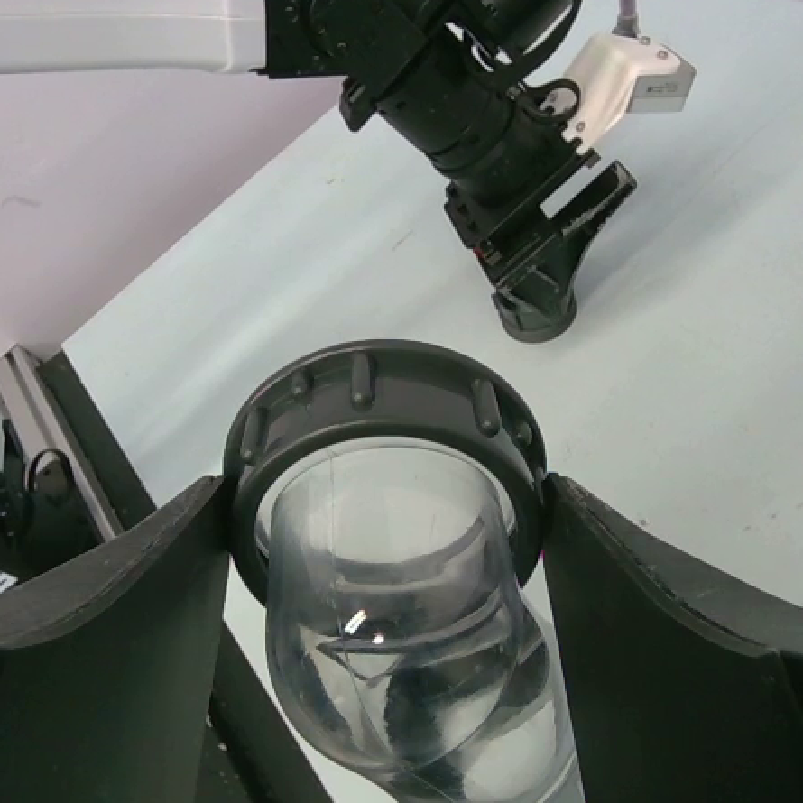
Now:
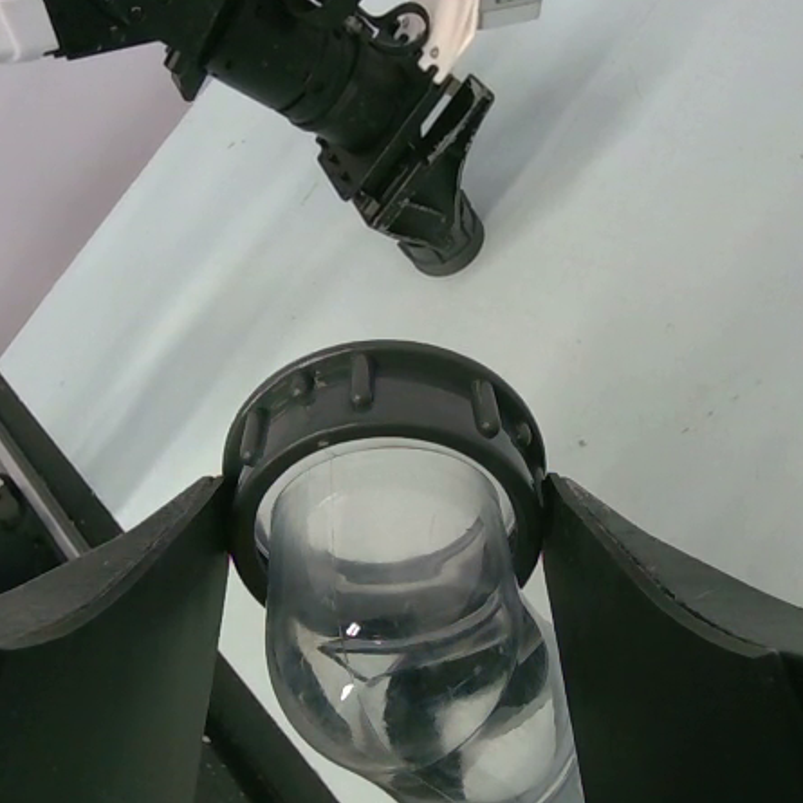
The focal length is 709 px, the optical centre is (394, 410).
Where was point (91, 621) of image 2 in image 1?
on the gripper
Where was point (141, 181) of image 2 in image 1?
[236, 198]
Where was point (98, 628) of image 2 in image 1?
on the gripper
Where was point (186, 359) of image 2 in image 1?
[256, 374]
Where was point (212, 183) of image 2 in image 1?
[306, 212]
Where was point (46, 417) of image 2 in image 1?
[104, 404]
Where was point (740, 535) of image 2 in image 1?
hidden
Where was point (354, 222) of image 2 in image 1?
[443, 275]
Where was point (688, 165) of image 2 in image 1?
[778, 280]
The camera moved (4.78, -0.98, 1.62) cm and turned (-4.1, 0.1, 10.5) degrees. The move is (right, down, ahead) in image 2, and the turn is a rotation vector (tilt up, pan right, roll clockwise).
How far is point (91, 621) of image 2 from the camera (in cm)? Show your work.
Match in image 1: it moves with the camera, so can't triangulate
Estimated depth ~ 7.7 cm
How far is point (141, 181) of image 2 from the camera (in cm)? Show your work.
Match in image 1: (236, 198)
Lens distortion: small
Corrected for the turn = (236, 198) rotated by (4.1, -0.1, -10.5) degrees = (190, 175)
Disparity in x = 190 - 141 = 49 px
Pixels from centre = 190 - 394 = -204 px
Depth = (focal length * move right - pixels from centre * move ahead) / disparity = (709 * 4.78 - (-204) * 1.62) / 49 = (3389.02 - (-330.48)) / 49 = 3719.5 / 49 = 75.9 cm
